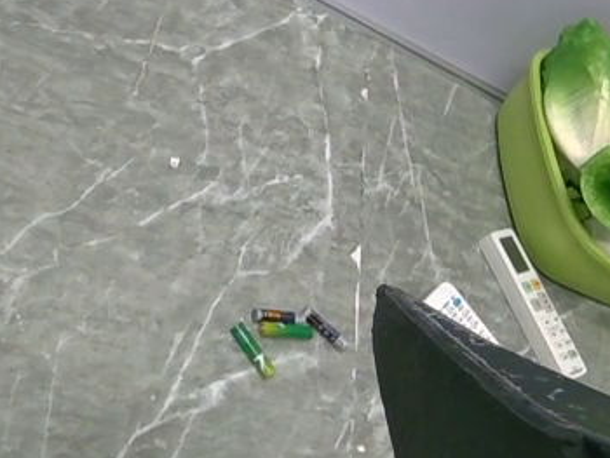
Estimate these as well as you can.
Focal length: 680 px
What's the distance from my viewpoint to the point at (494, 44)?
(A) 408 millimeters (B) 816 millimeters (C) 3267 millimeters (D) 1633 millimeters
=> (B) 816 millimeters
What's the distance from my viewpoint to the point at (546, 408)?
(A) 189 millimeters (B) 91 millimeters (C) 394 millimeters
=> (B) 91 millimeters
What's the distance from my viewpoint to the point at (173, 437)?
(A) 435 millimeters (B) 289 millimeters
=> (A) 435 millimeters
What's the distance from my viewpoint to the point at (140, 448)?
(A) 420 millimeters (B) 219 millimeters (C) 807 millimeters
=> (A) 420 millimeters
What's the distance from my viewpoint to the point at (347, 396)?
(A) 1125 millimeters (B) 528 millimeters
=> (B) 528 millimeters
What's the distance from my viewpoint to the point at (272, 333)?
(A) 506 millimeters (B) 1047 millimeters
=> (A) 506 millimeters
